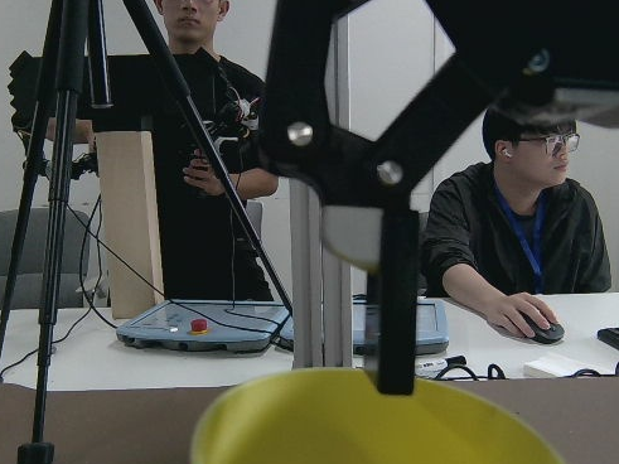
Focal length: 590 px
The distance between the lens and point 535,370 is 89.3 cm.
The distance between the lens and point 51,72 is 70.3 cm.
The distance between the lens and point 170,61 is 70.6 cm.
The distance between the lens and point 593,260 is 155.9 cm.
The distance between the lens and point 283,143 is 13.6 cm.
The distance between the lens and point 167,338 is 104.1 cm.
